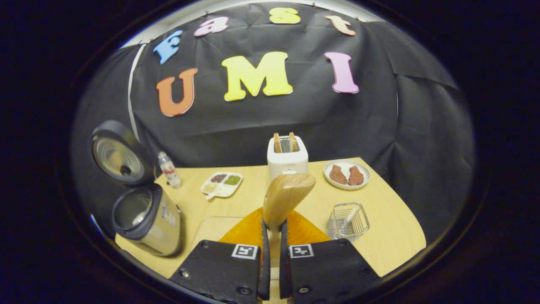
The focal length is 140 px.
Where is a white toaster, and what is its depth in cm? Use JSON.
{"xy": [287, 163], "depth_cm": 37.9}
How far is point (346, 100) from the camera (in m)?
0.612
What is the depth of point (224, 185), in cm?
51.6
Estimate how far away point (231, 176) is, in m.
0.575
